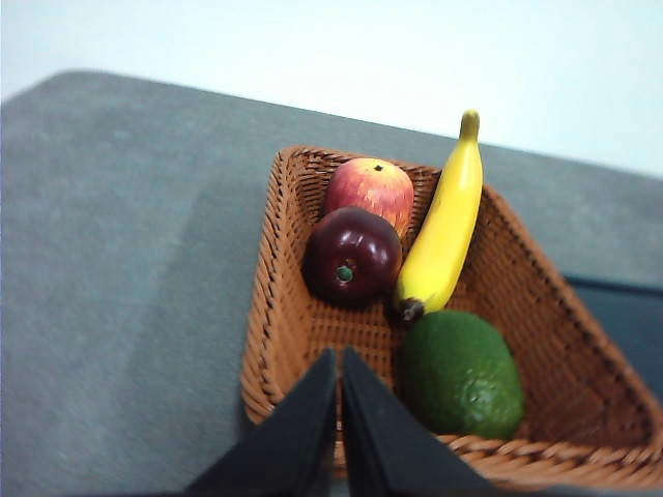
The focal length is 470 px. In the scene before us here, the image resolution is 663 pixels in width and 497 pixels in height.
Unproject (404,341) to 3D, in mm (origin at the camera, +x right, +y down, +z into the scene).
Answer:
(37, 52, 266)

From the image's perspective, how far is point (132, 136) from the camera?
19.46 inches

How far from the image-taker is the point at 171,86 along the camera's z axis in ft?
2.160

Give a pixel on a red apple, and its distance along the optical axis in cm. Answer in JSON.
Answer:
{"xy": [370, 189], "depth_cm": 34.1}

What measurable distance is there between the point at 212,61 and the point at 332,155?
0.355m

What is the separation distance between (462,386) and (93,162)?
380 mm

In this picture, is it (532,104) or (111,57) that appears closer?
(111,57)

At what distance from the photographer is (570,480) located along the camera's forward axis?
18.6cm

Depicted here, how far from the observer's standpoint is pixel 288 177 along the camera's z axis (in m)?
0.357

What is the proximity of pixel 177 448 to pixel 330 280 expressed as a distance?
0.128 metres

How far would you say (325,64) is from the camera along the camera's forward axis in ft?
2.210

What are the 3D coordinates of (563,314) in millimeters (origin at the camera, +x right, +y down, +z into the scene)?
(136, 39, 286)

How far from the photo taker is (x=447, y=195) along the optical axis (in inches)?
14.79

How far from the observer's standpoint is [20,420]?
0.215 m

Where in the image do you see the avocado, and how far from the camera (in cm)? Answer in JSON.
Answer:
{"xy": [460, 375], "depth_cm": 22.2}

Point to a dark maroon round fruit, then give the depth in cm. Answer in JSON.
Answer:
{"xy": [352, 255], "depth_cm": 29.1}

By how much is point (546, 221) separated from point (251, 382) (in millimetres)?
464

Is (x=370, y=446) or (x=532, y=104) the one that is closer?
(x=370, y=446)

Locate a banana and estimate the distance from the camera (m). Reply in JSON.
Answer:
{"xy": [447, 223], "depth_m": 0.354}

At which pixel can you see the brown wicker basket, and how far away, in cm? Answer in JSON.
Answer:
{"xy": [269, 310], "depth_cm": 22.4}

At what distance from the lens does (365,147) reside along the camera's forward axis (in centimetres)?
62.3

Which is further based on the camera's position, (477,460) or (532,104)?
(532,104)
